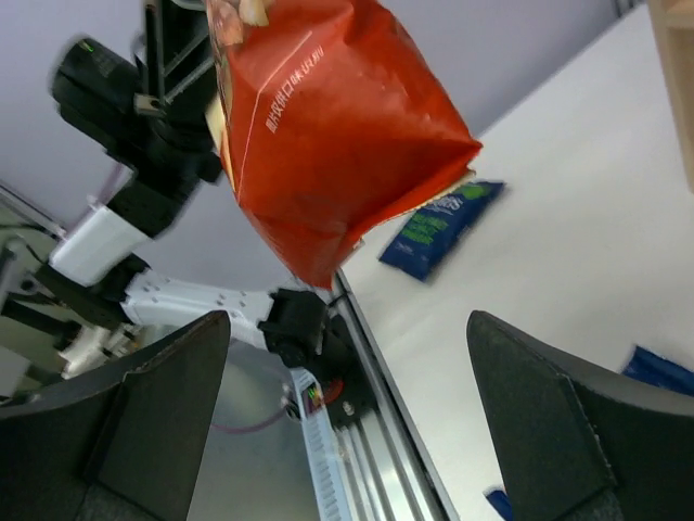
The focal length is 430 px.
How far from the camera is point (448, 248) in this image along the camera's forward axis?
0.63 metres

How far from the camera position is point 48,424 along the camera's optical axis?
62 millimetres

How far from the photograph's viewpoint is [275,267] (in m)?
0.87

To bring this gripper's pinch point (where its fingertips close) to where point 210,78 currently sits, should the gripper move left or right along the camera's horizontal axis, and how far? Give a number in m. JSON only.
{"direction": "left", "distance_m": 0.079}

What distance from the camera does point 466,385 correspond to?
48.1 cm

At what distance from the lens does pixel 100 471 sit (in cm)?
7.4

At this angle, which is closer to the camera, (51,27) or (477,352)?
(477,352)

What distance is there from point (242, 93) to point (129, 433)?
4.15 inches

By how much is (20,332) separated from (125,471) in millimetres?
1535

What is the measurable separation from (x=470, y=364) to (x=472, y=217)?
0.778 feet

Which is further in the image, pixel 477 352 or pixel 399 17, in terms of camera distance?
pixel 399 17

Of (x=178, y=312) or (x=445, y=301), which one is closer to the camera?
(x=178, y=312)

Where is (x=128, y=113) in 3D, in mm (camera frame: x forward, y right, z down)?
(329, -174, -119)

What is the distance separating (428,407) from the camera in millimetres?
493

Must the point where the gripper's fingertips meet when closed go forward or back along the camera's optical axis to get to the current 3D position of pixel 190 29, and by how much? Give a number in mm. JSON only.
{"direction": "forward", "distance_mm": 104}

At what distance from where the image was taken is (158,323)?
56.8 cm

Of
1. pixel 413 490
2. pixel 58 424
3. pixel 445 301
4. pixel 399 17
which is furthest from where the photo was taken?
pixel 399 17

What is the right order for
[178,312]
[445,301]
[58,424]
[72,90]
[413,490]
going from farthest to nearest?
1. [445,301]
2. [178,312]
3. [413,490]
4. [72,90]
5. [58,424]

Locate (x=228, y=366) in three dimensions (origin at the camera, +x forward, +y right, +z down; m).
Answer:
(0.820, -0.238, 0.196)

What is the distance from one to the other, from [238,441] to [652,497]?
681 mm

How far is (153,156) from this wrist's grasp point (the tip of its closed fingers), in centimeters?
29.2

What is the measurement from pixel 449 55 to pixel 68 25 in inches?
23.42

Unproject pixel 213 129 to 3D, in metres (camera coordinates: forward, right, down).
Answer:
(0.266, -0.087, -0.085)

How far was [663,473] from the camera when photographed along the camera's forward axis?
0.06m

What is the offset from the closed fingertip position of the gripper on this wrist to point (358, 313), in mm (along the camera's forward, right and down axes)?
(530, 13, 57)

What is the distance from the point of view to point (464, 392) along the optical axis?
478 millimetres

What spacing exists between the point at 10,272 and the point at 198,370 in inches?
30.15
